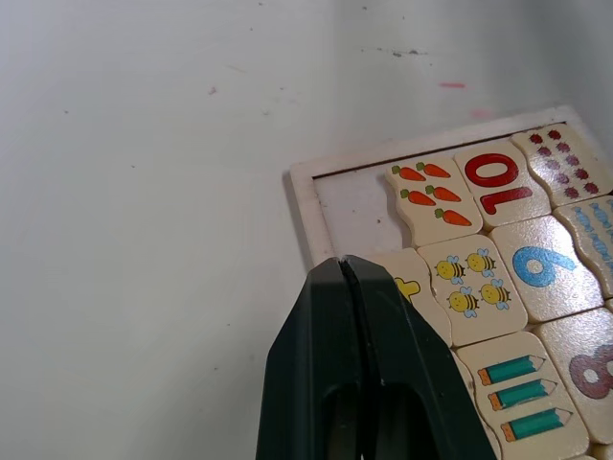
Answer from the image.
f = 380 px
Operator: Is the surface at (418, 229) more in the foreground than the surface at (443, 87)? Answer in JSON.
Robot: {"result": true}
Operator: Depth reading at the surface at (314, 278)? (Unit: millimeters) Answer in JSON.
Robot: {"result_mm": 82}
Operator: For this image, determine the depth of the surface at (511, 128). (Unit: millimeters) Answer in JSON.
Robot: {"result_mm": 161}
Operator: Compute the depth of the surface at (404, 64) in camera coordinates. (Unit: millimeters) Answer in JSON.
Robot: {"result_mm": 181}
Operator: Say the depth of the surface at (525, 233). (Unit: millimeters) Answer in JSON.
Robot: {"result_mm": 136}
